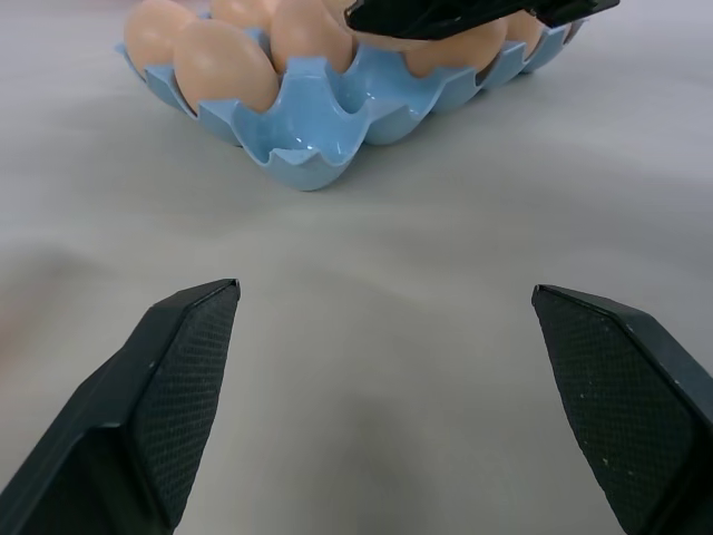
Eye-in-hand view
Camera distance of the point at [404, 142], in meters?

approx. 0.238 m

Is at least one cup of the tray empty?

Yes, at the near corner

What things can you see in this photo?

Brown eggs, a light blue egg tray, black gripper parts, a pale surface

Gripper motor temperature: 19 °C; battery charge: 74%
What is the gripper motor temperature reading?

19 °C

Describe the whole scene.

A light blue egg tray holding several brown eggs sits on a pale, plain surface, with an empty cup at its near corner. Two black gripper fingers with textured inner faces reach in from the lower left and lower right. Another dark object juts in at the top, in front of part of the tray.

